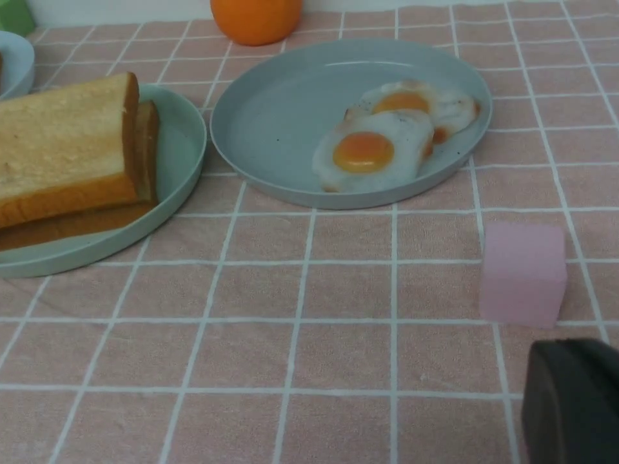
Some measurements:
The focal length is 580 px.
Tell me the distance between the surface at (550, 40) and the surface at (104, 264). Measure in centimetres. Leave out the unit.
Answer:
37.7
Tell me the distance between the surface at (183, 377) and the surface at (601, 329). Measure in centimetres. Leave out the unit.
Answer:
19.7
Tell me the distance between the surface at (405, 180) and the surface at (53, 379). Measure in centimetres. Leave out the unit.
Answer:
21.6
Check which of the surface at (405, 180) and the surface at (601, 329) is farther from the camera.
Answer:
surface at (405, 180)
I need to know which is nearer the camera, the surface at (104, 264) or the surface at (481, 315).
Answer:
surface at (481, 315)
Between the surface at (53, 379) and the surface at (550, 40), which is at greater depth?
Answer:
surface at (550, 40)
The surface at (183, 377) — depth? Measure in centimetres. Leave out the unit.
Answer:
27.7
